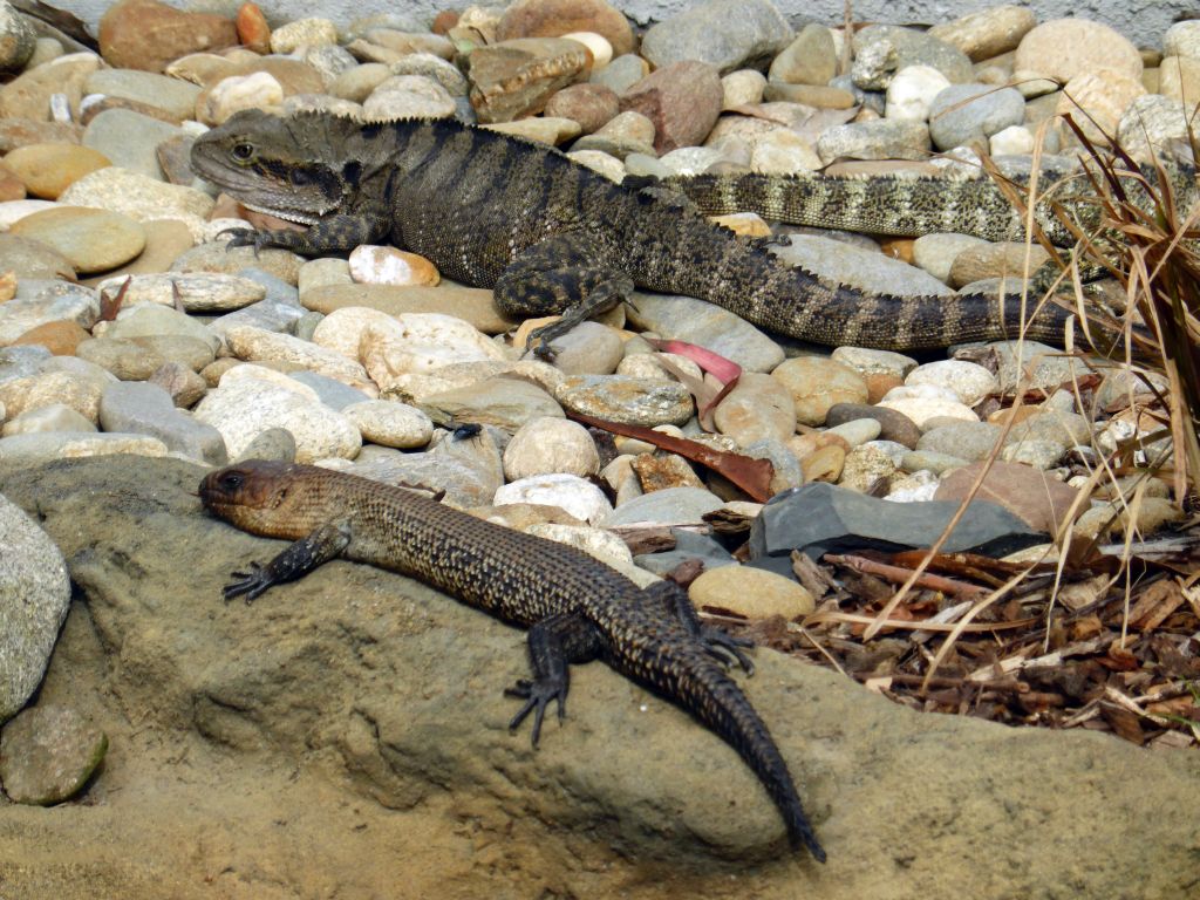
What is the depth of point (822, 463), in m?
5.996
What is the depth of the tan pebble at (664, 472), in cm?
600.4
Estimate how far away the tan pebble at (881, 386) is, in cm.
748.0
